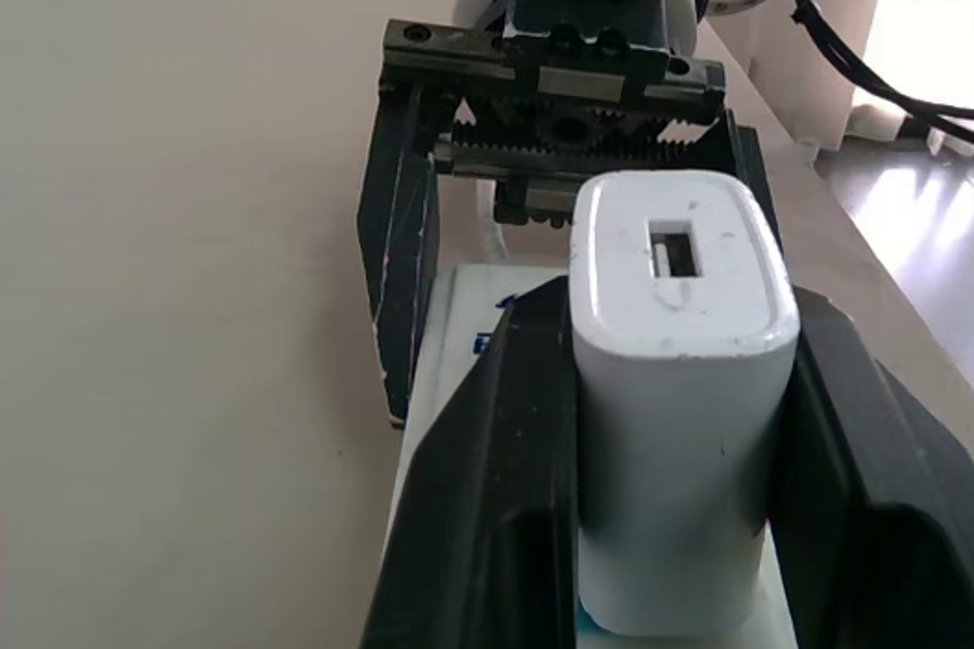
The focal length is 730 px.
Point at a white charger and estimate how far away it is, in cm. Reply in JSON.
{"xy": [669, 354], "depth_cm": 6.6}
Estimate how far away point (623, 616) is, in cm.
8.6
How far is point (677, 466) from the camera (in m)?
0.07
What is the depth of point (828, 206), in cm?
26.2
